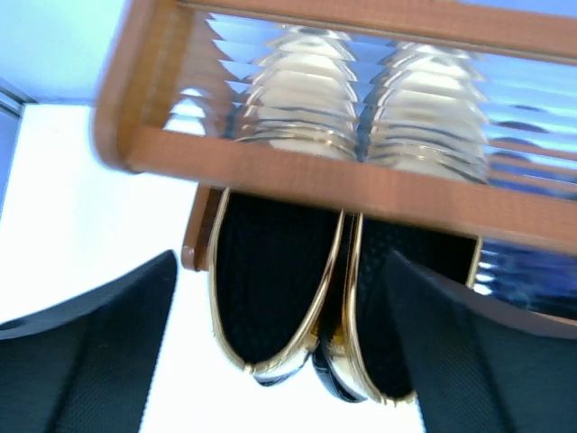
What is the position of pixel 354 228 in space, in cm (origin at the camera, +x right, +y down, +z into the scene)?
(3.4, 0.5, 18.6)

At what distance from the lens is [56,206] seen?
0.457 metres

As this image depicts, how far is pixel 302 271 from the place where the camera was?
190 millimetres

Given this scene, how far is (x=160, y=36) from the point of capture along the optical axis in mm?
181

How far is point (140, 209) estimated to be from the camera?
0.444 metres

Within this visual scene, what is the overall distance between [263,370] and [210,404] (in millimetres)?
280

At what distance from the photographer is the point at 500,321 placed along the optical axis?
78 mm

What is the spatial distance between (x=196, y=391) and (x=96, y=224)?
0.239 m

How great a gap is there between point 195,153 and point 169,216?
0.303m

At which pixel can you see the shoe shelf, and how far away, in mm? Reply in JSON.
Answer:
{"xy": [298, 180], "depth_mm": 152}

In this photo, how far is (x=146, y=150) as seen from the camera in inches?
6.35

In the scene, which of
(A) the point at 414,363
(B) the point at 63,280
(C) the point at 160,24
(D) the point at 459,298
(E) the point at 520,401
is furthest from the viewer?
(B) the point at 63,280

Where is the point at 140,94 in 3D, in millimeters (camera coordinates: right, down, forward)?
(-73, -60, 171)

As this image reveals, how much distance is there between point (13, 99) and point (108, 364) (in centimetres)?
58.2

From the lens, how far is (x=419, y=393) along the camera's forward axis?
11.6cm

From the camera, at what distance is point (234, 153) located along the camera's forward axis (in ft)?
0.514

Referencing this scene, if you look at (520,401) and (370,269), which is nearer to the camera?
(520,401)

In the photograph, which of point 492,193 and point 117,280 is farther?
point 492,193

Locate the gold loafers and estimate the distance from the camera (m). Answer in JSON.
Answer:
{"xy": [275, 301], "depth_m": 0.186}
